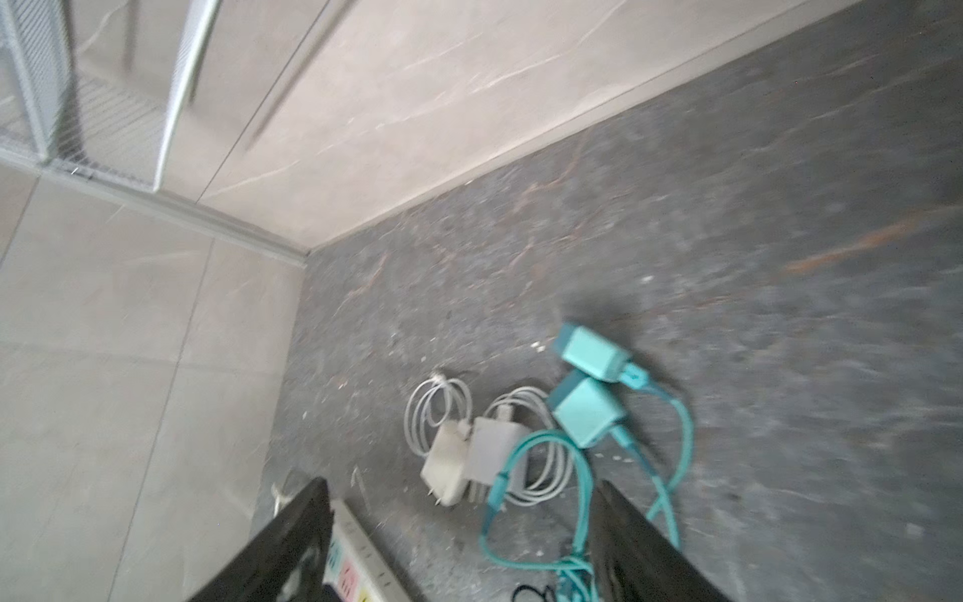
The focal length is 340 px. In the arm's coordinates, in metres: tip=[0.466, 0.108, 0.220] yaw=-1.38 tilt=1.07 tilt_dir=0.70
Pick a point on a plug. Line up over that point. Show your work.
Plug: pixel (583, 347)
Where the gripper would land: (648, 468)
Offset right in the image ≈ -0.022 m
Offset up in the image ≈ 0.077 m
Image right, in the arm's axes = (cos(yaw), sin(yaw)) = (cos(-1.38), sin(-1.38)) = (0.190, -0.982)
Image up, in the arm's axes = (-sin(yaw), cos(yaw)) = (0.982, 0.190)
Move = offset right * image right + offset up * image up = -0.022 * (0.190, -0.982) + 0.077 * (0.982, 0.190) = (0.071, 0.036) m
Target = tip + move = (0.466, 0.108) + (0.071, 0.036) = (0.537, 0.144) m
Distance to move = sqrt(0.071^2 + 0.036^2) = 0.080 m
Lined up to begin with (within 0.02 m)? 0.080 >= 0.02, so no
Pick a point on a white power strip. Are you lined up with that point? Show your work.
White power strip: pixel (359, 575)
Where the gripper would land: (648, 468)
Offset right in the image ≈ -0.314 m
Offset up in the image ≈ -0.105 m
Image right, in the arm's axes = (cos(yaw), sin(yaw)) = (cos(-1.38), sin(-1.38)) = (0.190, -0.982)
Image up, in the arm's axes = (-sin(yaw), cos(yaw)) = (0.982, 0.190)
Move = offset right * image right + offset up * image up = -0.314 * (0.190, -0.982) + (-0.105) * (0.982, 0.190) = (-0.163, 0.288) m
Target = tip + move = (0.466, 0.108) + (-0.163, 0.288) = (0.303, 0.396) m
Distance to move = sqrt((-0.163)^2 + 0.288^2) = 0.331 m
Lined up (within 0.02 m)? 0.331 >= 0.02, so no
